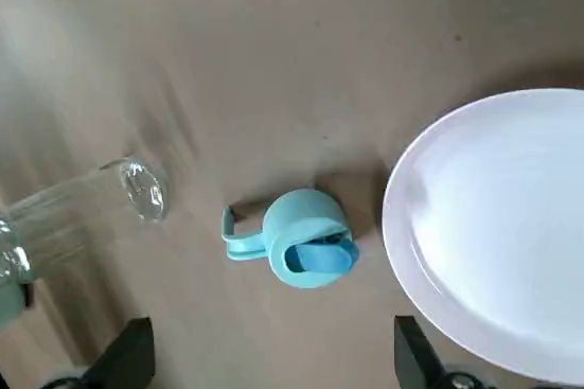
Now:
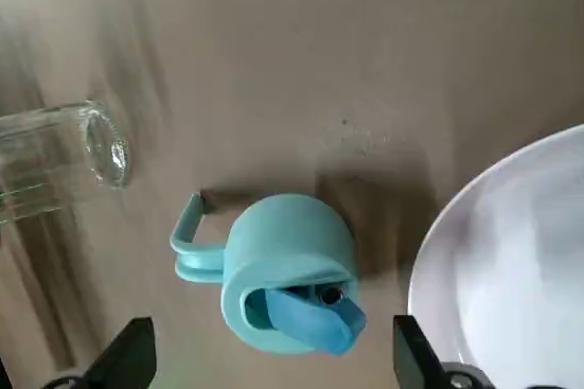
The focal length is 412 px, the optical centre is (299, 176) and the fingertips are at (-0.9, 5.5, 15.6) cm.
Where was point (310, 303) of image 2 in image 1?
[324, 245]
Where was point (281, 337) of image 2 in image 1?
[311, 274]
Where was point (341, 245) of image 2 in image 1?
[336, 213]
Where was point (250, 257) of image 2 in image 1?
[281, 230]
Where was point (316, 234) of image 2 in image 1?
[319, 208]
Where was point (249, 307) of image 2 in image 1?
[287, 261]
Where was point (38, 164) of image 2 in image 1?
[84, 218]
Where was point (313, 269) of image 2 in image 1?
[322, 228]
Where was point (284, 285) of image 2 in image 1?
[307, 240]
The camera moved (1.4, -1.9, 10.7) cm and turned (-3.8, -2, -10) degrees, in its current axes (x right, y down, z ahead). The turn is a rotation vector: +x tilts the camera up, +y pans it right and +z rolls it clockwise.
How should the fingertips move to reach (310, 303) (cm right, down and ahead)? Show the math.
Same point in image 1: (324, 245)
Lens distortion: small
Without the rotation = (324, 245) rotated by (3.8, 2, 10) degrees = (328, 222)
Disparity in y = 222 - 303 = -81 px
Pixels from centre = 222 - 176 = 46 px
Depth = (focal length * move down - pixels from centre * move ahead) / disparity = (412 * (-1.9) - 46 * 10.7) / (-81) = (-782.8 - 492.2) / (-81) = -1275 / (-81) = 15.7 cm
Right of the camera = (x - centre x) * depth / focal length = (310 - 299) * 15.7 / 412 = 0.4 cm
Down from the camera = (y - centre y) * depth / focal length = (303 - 176) * 15.7 / 412 = 4.8 cm
Offset = (right, down, depth) - fingertips = (0.4, 4.8, 15.7) - (-0.9, 5.5, 15.6) = (1.3, -0.7, 0.1) cm
Between the fingers? yes
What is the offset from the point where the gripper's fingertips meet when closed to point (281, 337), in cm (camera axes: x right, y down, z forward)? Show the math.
Same point in image 1: (311, 274)
Lens distortion: small
Without the rotation = (311, 274) rotated by (3.8, 2, 10) degrees = (310, 248)
Disparity in y = 248 - 337 = -89 px
Pixels from centre = 248 - 176 = 72 px
Depth = (focal length * move down - pixels from centre * move ahead) / disparity = (412 * (-1.9) - 72 * 10.7) / (-89) = (-782.8 - 770.4) / (-89) = -1553.2 / (-89) = 17.5 cm
Right of the camera = (x - centre x) * depth / focal length = (281 - 299) * 17.5 / 412 = -0.8 cm
Down from the camera = (y - centre y) * depth / focal length = (337 - 176) * 17.5 / 412 = 6.8 cm
Offset = (right, down, depth) - fingertips = (-0.8, 6.8, 17.5) - (-0.9, 5.5, 15.6) = (0.1, 1.3, 1.9) cm
Between the fingers? no
